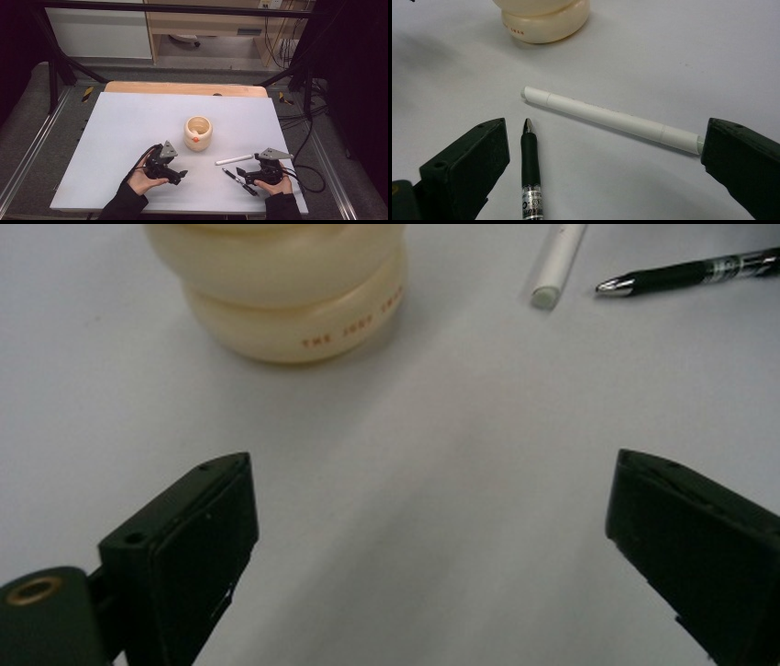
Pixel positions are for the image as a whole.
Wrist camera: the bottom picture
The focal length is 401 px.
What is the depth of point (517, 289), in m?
0.204
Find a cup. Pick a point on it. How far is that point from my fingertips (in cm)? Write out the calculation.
Where the fingertips would meet: pixel (424, 471), depth ≈ 11.4 cm
Cup: pixel (284, 286), depth ≈ 13.6 cm
Forward = object depth − fingertip depth = 13.6 − 11.4 = 2.2 cm
Right of the fingertips ≈ -4.6 cm
Down from the fingertips ≈ -6.1 cm
Straight-line distance = √(forward² + right² + down²) = √(2.2² + (-4.6)² + (-6.1)²) = 8.0 cm
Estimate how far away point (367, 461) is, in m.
0.162
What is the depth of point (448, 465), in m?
0.161
